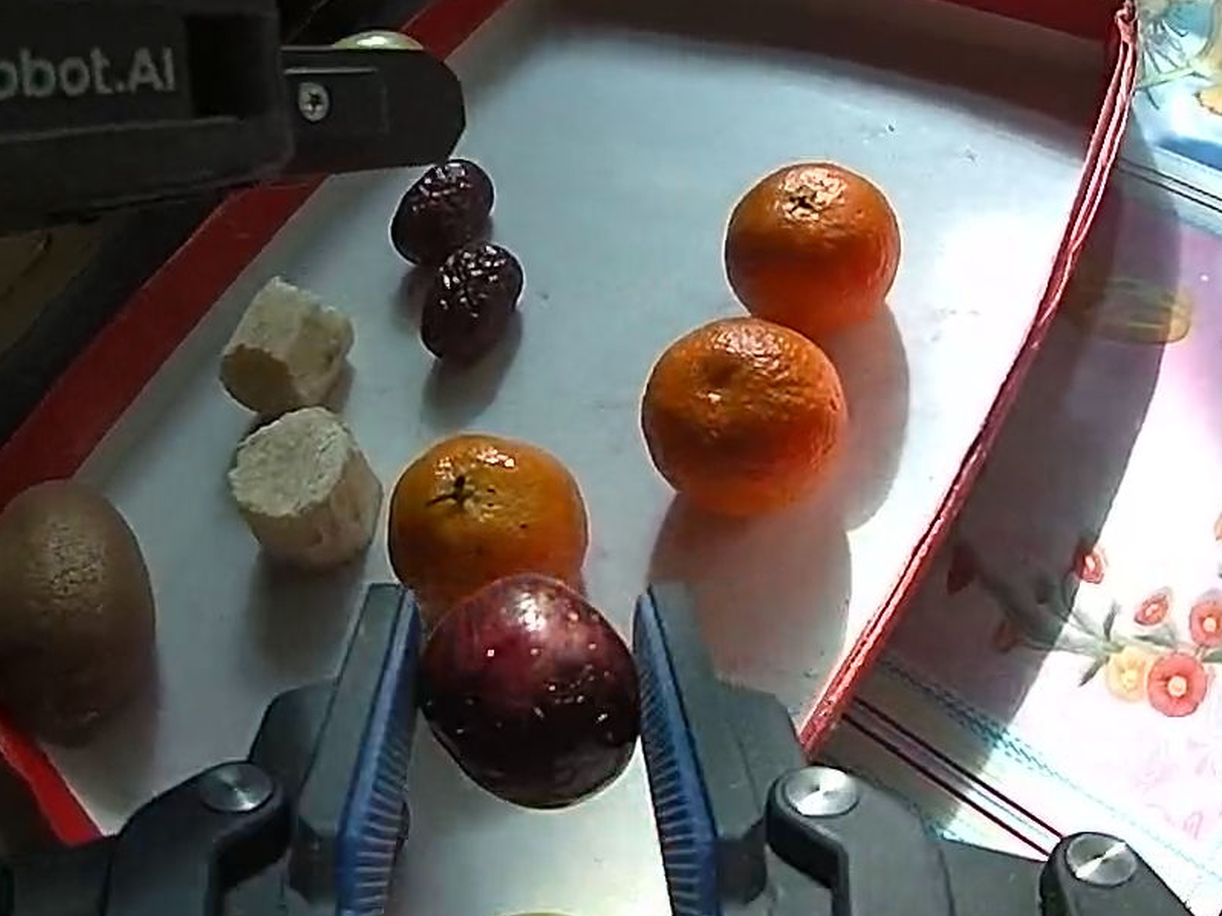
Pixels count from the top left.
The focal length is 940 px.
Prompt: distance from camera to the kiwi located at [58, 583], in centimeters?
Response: 18.0 centimeters or so.

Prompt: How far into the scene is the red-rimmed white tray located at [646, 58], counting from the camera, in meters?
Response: Roughly 0.271 meters.

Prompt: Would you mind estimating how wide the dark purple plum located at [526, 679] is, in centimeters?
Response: Somewhere near 2.4 centimeters.

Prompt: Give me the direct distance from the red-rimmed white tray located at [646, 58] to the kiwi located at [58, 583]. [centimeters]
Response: It comes to 21.5 centimeters.

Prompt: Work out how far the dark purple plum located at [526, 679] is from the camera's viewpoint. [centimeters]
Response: The dark purple plum located at [526, 679] sits about 10.3 centimeters away.

